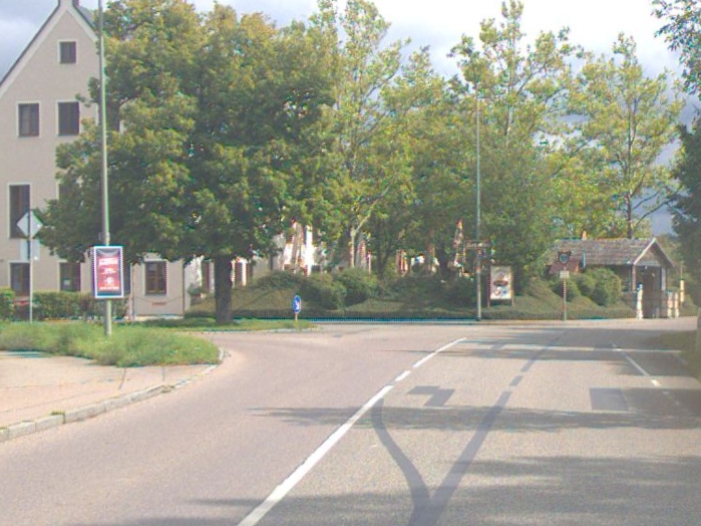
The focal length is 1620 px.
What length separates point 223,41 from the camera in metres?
60.0

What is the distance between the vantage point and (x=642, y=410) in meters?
22.2

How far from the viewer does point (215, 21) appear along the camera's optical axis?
198 ft

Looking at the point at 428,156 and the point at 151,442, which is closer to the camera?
the point at 151,442

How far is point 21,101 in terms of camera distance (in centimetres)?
7778

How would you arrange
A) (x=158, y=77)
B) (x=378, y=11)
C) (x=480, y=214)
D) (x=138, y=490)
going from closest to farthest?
(x=138, y=490)
(x=158, y=77)
(x=480, y=214)
(x=378, y=11)

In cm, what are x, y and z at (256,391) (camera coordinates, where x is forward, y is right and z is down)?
(2563, -145, 191)

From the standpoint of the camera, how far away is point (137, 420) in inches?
792

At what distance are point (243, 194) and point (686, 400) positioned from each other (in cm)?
3078

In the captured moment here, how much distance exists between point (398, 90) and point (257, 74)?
20209 mm

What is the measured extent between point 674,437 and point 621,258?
61539 millimetres

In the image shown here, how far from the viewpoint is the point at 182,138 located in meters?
54.4

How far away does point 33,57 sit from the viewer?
255 feet

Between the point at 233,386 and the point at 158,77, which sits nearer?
the point at 233,386

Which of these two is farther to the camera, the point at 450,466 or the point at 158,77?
the point at 158,77

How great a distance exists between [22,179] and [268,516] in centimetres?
6792

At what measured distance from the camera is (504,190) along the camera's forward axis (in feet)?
231

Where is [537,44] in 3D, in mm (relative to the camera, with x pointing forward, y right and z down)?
(77657, 8973, -10036)

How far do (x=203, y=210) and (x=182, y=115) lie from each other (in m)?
4.31

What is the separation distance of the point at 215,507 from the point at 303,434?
6.49m

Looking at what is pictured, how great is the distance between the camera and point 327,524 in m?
11.1

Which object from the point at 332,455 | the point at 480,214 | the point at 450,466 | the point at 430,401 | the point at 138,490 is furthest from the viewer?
the point at 480,214

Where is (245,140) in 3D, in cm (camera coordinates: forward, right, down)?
(5576, -350, -396)
